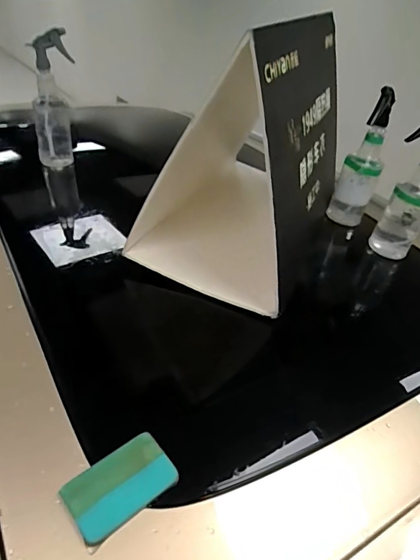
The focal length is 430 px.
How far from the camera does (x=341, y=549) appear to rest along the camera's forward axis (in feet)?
1.615

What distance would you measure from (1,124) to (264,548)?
1.714 m

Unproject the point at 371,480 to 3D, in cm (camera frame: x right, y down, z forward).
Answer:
(20.7, 25.6, 55.7)

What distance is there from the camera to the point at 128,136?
1848 millimetres

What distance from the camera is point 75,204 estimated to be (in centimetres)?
133.1

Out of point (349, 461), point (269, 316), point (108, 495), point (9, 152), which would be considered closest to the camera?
point (108, 495)

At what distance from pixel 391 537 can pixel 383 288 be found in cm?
62.9

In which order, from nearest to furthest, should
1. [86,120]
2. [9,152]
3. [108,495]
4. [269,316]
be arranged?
[108,495] → [269,316] → [86,120] → [9,152]

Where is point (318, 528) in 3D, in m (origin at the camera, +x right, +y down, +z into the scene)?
(0.126, 0.288, 0.506)

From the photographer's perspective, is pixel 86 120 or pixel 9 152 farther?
pixel 9 152

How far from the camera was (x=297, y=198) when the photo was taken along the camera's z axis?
817 mm

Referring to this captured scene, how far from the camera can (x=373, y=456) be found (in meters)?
0.583

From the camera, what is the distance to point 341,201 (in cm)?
108.6

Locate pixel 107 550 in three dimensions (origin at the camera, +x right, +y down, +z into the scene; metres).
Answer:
(-0.108, 0.285, 0.459)

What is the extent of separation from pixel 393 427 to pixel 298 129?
1.690 ft

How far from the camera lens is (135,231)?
2.524 ft

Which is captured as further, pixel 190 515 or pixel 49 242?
pixel 49 242

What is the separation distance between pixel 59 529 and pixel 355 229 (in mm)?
933

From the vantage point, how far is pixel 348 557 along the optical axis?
488mm

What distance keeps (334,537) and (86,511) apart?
0.924 ft

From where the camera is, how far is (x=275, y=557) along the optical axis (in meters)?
0.479

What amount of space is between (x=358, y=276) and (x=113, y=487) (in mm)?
773

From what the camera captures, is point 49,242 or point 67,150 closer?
point 67,150
